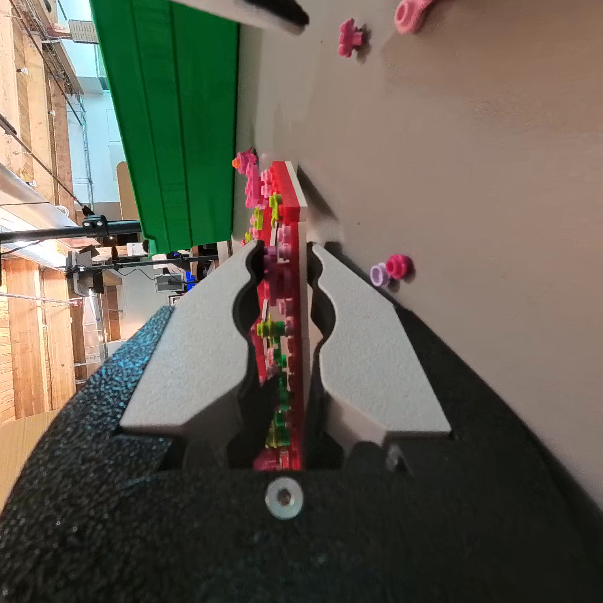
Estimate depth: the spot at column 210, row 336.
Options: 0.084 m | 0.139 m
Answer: 0.084 m
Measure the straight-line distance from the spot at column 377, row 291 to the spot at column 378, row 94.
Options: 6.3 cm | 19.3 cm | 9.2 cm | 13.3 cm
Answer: 6.3 cm
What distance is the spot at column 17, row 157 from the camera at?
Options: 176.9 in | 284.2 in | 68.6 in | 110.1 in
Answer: 176.9 in
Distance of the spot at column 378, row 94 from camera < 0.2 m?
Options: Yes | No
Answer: Yes
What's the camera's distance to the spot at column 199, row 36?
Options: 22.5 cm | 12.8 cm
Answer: 22.5 cm
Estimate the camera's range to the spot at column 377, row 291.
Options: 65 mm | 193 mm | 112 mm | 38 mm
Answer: 112 mm
